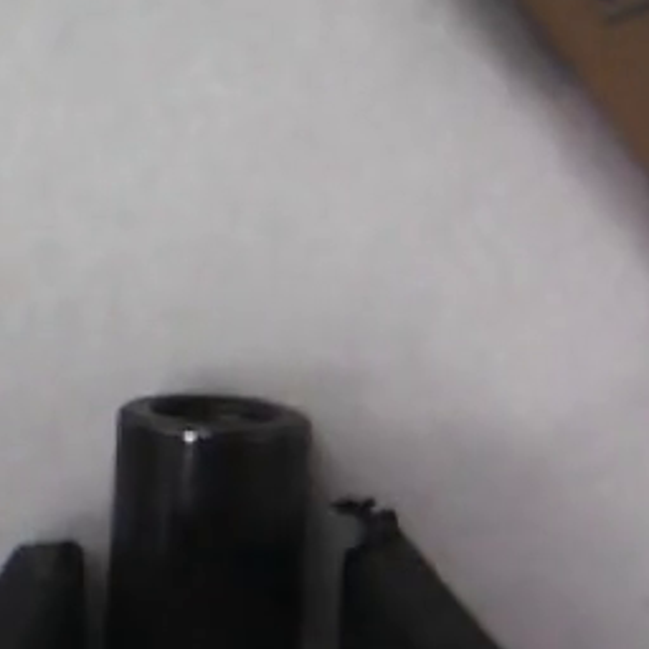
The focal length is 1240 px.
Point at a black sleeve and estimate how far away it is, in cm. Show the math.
Pixel: (204, 632)
Edges: (104, 599), (306, 614)
Apparent size = √((306 - 104)² + (614 - 599)²) = 203 px
Real size ≈ 1.9 cm
Depth = focal length × real size / apparent size = 1240 × 1.9 / 203 = 11.6 cm
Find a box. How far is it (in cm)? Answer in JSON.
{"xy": [647, 24], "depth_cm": 10.1}
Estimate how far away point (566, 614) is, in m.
0.132
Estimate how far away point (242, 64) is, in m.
0.127
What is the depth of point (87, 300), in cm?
12.8
